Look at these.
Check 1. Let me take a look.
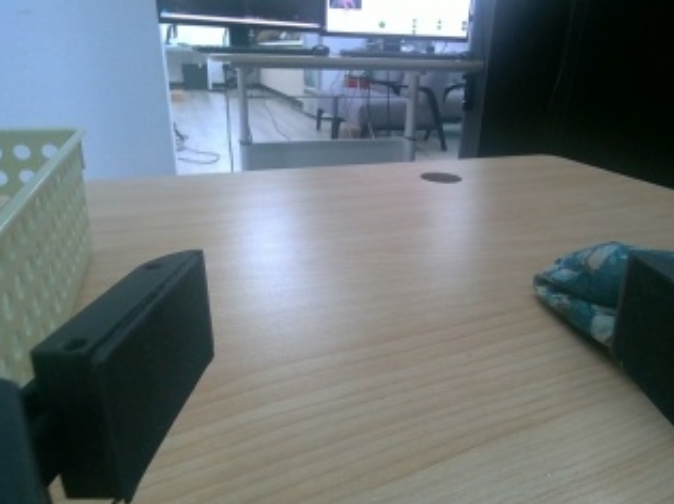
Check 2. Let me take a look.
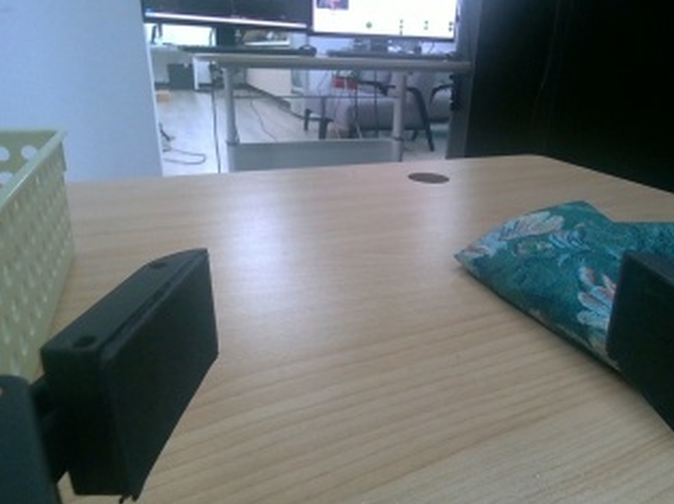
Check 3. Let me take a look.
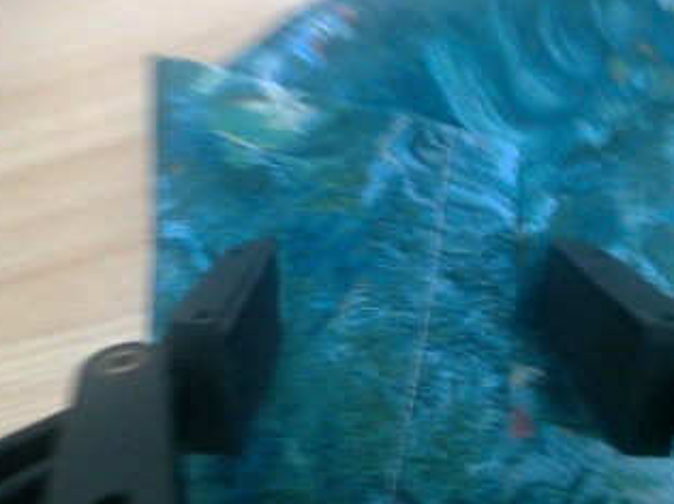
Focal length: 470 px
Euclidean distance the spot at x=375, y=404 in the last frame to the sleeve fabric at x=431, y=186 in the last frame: 5.1 cm
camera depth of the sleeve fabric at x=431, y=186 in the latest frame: 10.8 cm
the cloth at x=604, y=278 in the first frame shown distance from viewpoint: 22.9 cm
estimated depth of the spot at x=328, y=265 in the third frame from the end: 31.6 cm
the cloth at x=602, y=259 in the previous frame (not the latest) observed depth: 24.7 cm
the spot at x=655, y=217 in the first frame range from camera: 41.7 cm
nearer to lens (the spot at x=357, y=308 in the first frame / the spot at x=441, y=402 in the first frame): the spot at x=441, y=402 in the first frame
